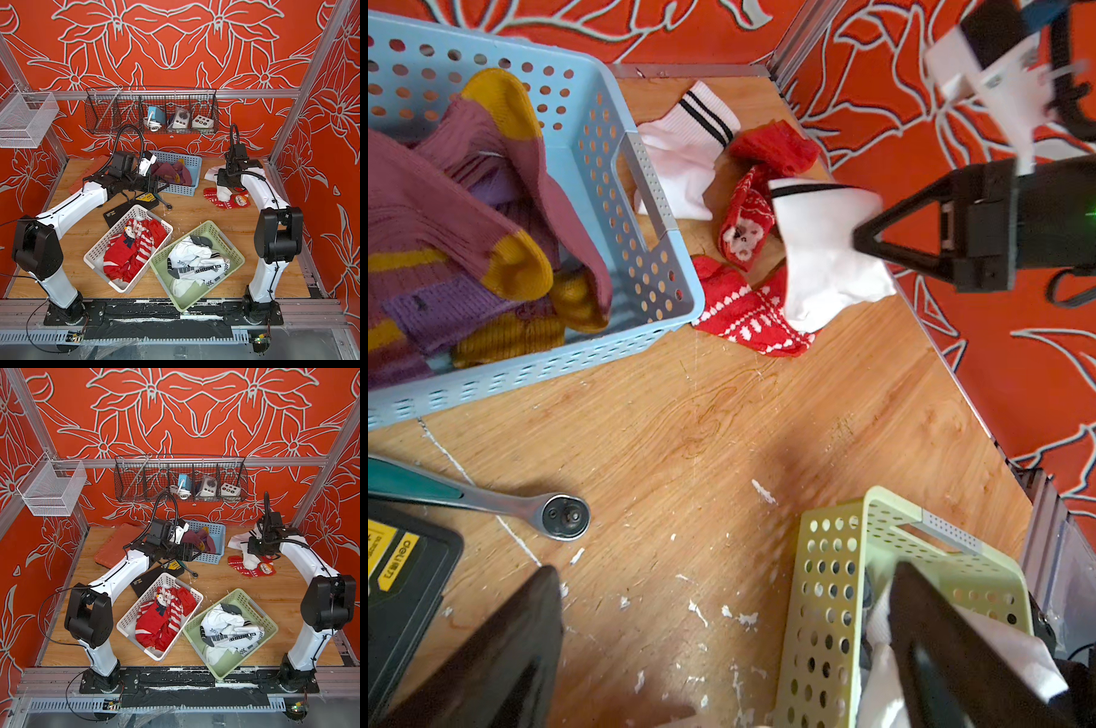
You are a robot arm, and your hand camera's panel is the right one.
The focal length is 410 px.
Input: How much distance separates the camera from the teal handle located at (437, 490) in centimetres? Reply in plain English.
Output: Approximately 23.1cm.
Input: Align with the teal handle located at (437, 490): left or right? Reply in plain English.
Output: From what I can see, left.
